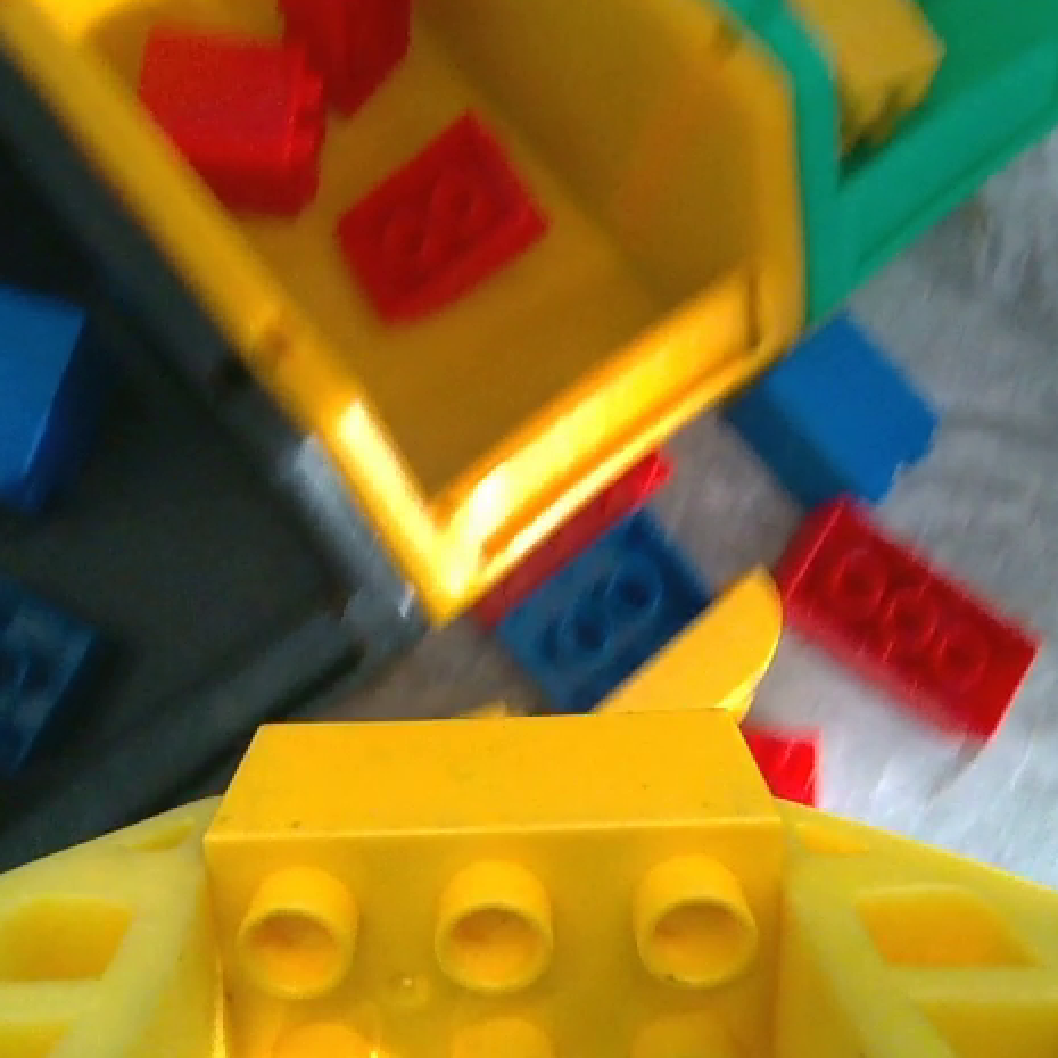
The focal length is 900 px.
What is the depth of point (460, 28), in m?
0.247
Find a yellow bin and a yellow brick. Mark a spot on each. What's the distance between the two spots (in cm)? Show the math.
Yellow bin: at (476, 419), depth ≈ 24.1 cm
Yellow brick: at (492, 890), depth ≈ 6.9 cm
Offset in the image plane ≈ 5.6 cm
Depth offset = 24.1 - 6.9 = 17.2 cm
Distance = √(offset in the image plane² + depth offset²) = √(5.6² + 17.2²) = 18.1 cm
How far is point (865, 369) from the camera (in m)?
0.227
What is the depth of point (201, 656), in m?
0.223
